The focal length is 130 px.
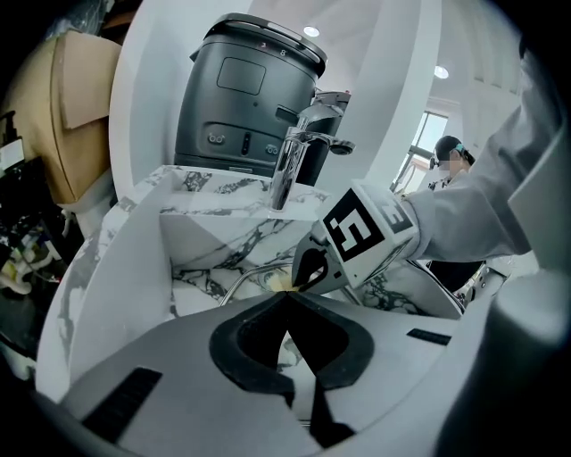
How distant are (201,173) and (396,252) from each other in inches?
11.68

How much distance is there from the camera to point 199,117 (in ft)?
1.18

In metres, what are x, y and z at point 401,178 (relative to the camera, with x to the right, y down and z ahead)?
(3.778, -1.569, 3.362)

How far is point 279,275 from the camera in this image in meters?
0.30

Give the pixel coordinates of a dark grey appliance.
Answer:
(245,89)

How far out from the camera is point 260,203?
0.27 m

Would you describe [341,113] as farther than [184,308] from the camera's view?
No

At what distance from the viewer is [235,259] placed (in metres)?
0.26

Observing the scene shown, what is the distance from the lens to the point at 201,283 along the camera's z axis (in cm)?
22.2

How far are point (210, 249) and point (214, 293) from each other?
0.08m

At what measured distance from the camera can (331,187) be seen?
21.86 inches

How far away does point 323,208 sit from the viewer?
0.14m

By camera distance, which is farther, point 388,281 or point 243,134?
point 243,134

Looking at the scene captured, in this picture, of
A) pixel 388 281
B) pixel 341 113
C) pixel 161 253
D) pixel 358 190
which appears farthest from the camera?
pixel 388 281

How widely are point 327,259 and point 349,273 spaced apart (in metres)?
0.06

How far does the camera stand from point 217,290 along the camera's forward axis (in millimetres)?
222

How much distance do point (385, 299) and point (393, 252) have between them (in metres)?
0.24

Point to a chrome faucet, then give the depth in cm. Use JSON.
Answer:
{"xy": [300, 153], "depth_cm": 20.6}

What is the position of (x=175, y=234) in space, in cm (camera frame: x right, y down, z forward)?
(-17.0, 1.1, 17.9)
